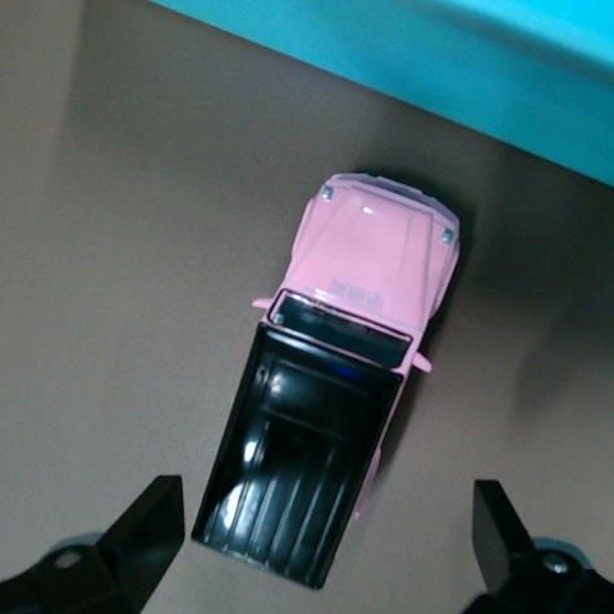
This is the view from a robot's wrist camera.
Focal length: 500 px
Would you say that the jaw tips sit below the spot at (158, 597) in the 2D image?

No

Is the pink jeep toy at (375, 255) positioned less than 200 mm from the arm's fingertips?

Yes

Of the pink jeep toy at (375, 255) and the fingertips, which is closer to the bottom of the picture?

The fingertips

